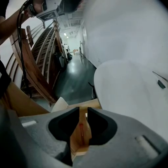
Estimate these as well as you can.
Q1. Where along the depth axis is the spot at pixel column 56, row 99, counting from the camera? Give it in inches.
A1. Roughly 37.9 inches.

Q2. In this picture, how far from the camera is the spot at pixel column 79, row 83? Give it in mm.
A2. That's 1424 millimeters.

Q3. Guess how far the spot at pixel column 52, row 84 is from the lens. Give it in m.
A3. Maybe 1.217 meters.

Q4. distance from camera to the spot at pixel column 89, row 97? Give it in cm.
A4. Close to 107.1 centimeters.

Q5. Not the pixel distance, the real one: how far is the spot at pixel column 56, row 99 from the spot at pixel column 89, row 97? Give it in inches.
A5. About 28.7 inches apart.

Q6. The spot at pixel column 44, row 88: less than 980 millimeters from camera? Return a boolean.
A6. True

